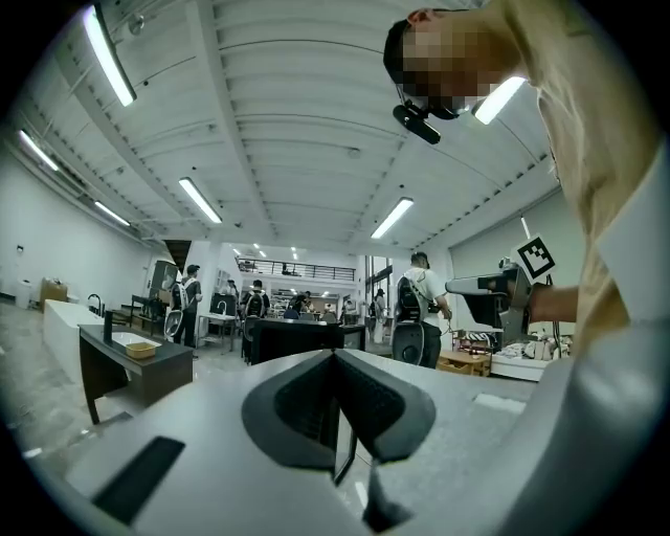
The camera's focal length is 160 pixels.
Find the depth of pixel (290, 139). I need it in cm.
It's 151.0 centimeters away.
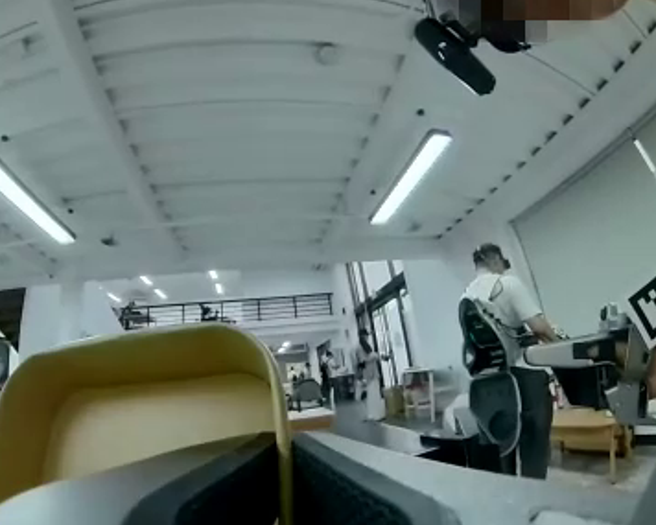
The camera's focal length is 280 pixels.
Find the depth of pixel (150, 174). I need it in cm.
It's 206.6 centimeters away.
